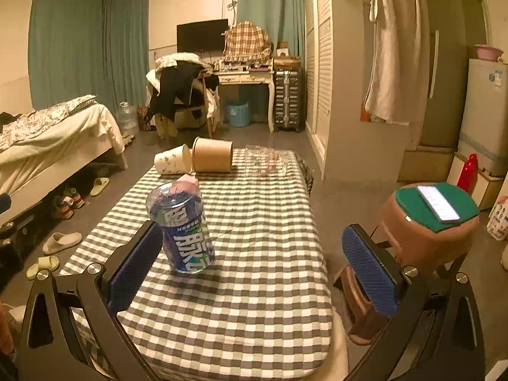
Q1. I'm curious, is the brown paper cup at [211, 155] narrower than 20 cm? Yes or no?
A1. yes

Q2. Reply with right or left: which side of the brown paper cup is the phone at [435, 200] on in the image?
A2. right

